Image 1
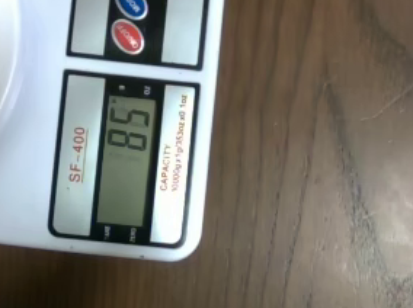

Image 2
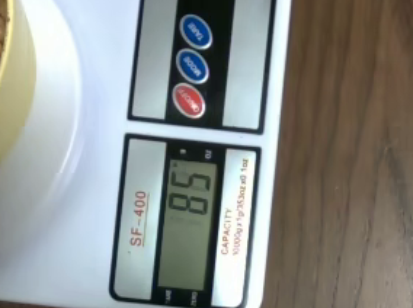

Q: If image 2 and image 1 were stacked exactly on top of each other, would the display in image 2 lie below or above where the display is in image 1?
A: below
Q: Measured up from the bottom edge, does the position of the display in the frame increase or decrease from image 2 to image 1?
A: increase
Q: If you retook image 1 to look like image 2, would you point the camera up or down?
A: up
